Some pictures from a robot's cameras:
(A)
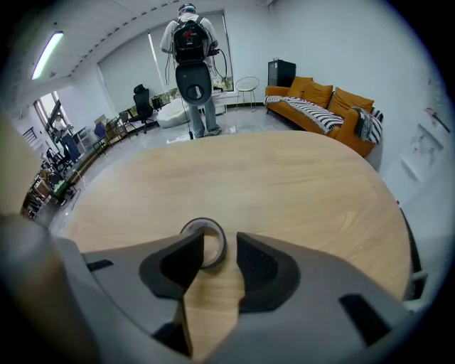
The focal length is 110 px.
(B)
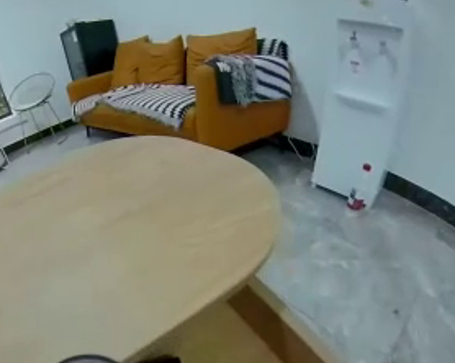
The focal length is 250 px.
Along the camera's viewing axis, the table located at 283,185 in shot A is 158 mm out.
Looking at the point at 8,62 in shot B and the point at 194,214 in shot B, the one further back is the point at 8,62 in shot B.
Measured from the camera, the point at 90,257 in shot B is 211 mm away.
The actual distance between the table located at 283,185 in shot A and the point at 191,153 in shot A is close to 209 mm.
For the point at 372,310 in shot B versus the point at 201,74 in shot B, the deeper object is the point at 201,74 in shot B.
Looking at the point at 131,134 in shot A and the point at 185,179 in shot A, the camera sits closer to the point at 185,179 in shot A.
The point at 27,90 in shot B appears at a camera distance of 2281 mm.
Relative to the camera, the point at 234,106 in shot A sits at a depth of 2378 mm.
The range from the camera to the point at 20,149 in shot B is 2304 mm.
